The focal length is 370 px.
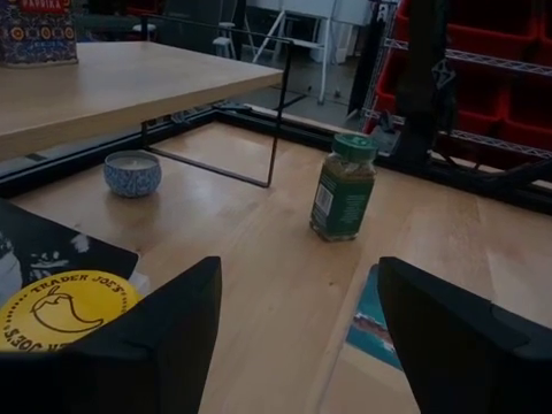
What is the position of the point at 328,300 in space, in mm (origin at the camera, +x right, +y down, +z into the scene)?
(44, 79, 314)

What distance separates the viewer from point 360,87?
13.174ft

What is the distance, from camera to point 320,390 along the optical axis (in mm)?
233

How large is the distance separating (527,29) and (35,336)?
2068 mm

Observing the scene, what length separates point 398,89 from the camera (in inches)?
23.16

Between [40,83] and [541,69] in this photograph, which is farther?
[541,69]

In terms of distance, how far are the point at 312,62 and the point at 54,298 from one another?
5266 millimetres

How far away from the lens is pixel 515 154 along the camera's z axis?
5.451 ft

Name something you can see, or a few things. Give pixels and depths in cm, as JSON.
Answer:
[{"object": "yellow-capped jar", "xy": [54, 313], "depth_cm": 11.8}]

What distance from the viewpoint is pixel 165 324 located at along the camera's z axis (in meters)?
0.065

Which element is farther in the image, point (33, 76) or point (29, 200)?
point (29, 200)

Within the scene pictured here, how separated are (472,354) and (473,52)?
6.306ft

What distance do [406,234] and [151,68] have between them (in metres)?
0.325

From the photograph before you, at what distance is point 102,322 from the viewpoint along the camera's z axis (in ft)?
0.387

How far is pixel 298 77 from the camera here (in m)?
5.073

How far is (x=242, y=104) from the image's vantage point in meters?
0.779

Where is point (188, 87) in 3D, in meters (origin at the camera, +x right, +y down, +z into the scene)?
(-0.065, -0.088, 0.274)
